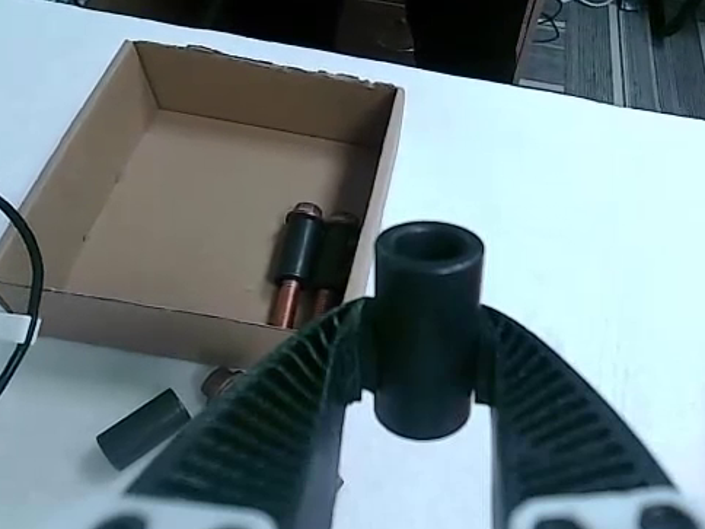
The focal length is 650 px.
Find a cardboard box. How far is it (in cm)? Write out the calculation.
Location: (159, 203)
Edge pixels: (174, 356), (232, 58)
Apparent size = sqrt((232 - 174)^2 + (356 - 58)^2) = 304 px
True size: about 15.8 cm
Depth = focal length * true size / apparent size = 650 * 15.8 / 304 = 33.8 cm
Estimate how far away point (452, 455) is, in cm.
29.2
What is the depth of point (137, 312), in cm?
26.7
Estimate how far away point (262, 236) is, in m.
0.342
